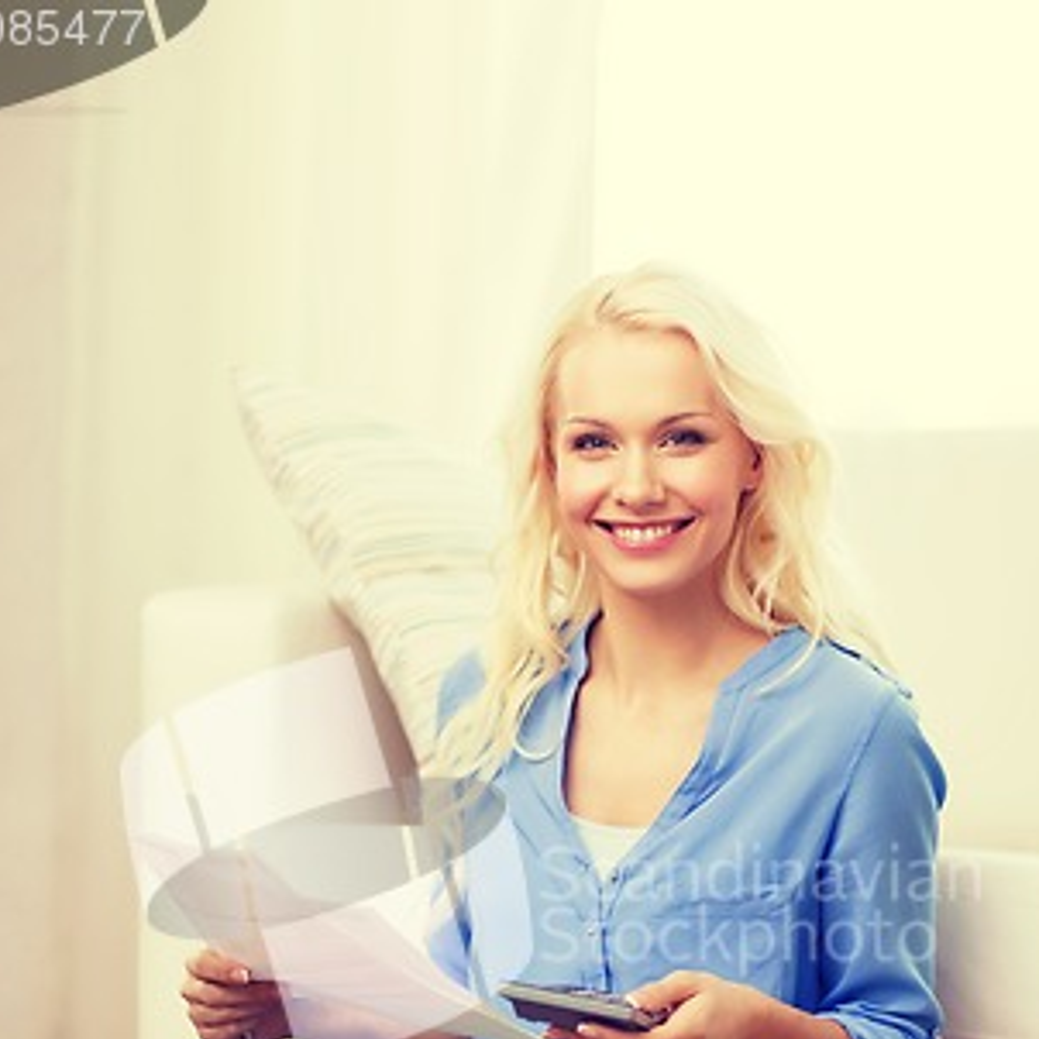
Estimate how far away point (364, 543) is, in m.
4.156
